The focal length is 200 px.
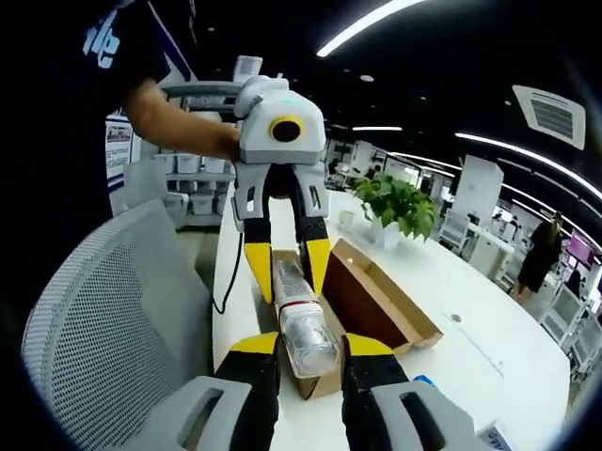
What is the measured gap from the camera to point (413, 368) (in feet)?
0.93

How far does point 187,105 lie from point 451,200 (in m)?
6.57

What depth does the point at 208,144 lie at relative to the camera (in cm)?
23.3

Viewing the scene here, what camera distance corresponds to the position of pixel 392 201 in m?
0.68

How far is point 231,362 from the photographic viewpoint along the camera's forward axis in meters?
0.07

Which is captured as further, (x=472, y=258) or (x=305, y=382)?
(x=472, y=258)

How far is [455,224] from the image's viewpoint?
2.63 meters

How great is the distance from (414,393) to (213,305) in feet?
1.28

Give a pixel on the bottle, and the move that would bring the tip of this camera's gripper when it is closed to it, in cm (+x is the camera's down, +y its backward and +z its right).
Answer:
(303, 324), offset (-0.8, 2.1, -1.5)

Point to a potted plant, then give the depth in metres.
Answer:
(400, 203), 0.681 metres

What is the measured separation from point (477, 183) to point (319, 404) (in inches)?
231.43

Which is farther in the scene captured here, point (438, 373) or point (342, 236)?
point (342, 236)

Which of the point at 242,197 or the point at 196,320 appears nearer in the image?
the point at 242,197

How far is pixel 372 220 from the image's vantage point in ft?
2.69

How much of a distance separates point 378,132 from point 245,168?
6.41 metres

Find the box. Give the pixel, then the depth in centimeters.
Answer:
(376, 300), 33.0 centimeters

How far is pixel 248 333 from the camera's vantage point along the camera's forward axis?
12.43 inches

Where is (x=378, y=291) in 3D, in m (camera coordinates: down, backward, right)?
(0.128, -0.477, 0.176)

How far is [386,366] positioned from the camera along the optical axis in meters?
0.07

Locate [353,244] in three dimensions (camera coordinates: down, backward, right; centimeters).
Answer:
(1.3, -77.5, 17.2)
